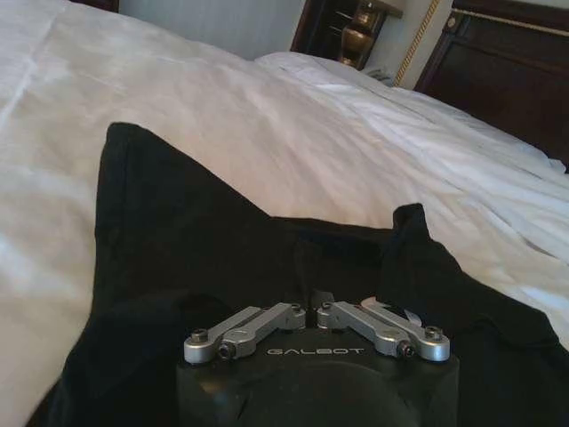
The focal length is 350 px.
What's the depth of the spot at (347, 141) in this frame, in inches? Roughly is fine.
29

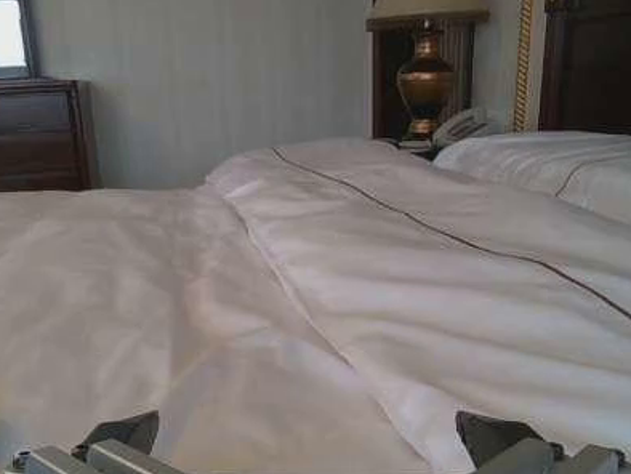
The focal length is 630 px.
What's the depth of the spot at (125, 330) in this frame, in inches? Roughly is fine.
25

